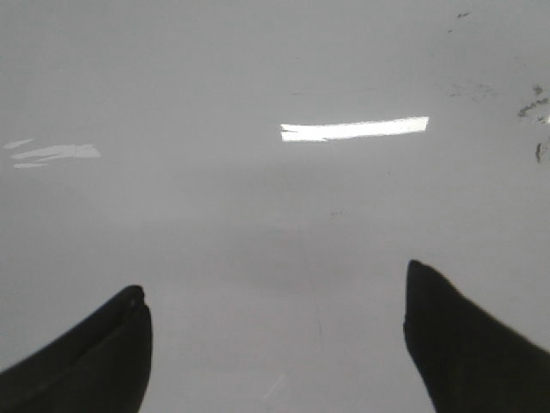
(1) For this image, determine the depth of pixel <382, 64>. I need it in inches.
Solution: 13.0 in.
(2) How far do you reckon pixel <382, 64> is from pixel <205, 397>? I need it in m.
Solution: 0.311 m.
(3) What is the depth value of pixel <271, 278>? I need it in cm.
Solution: 34.9 cm.
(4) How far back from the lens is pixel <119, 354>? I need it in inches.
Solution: 3.8 in.
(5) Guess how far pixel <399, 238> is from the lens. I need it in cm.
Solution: 33.4 cm.
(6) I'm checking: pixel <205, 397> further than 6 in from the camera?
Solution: Yes.
